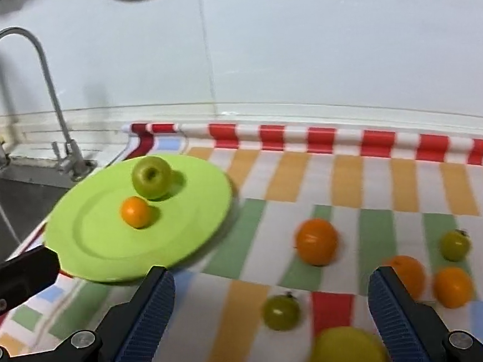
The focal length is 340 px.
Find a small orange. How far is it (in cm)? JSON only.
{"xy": [317, 235], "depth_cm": 28.2}
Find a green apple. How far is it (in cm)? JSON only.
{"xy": [150, 175], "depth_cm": 37.4}
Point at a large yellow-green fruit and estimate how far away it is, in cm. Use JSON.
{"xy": [348, 360], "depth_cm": 17.7}
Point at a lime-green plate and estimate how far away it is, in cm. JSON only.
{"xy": [89, 235], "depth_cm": 33.8}
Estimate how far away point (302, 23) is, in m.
0.390
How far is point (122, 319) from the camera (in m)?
0.082
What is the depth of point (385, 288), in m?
0.100
